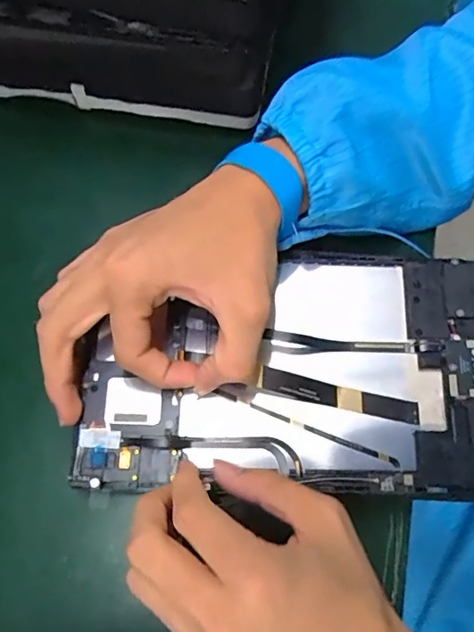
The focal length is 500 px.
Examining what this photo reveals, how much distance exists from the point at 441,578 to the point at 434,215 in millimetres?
258

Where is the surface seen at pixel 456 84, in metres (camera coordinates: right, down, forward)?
(0.139, -0.137, 0.326)

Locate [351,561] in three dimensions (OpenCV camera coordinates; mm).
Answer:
(56, 120, 221)

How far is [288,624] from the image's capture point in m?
0.196

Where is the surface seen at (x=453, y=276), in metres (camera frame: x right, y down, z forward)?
(0.141, -0.020, 0.321)

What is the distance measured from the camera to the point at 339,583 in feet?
0.687

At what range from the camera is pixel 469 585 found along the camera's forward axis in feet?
1.026

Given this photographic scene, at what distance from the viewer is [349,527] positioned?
0.769 ft

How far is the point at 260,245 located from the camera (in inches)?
10.76

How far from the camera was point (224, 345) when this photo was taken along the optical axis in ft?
0.877

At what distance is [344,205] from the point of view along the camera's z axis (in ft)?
1.013

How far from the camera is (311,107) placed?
303 millimetres

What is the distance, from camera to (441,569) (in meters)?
0.329

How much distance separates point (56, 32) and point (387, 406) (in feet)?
1.002
